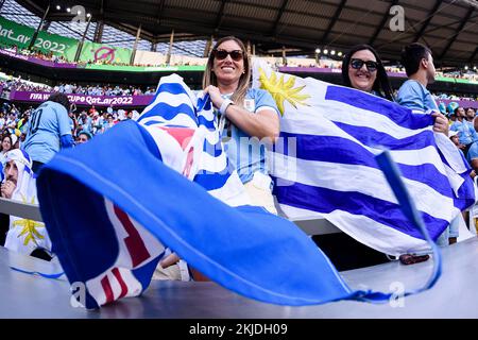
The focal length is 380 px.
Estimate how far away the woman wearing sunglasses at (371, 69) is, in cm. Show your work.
Edges: (350, 49), (393, 100)
True span ≈ 32.4 cm
Span in pixels = √((393 − 350)² + (100 − 49)²) = 67 px
Distance = focal length × true span / span in pixels = 380 × 32.4 / 67 = 183.8 cm
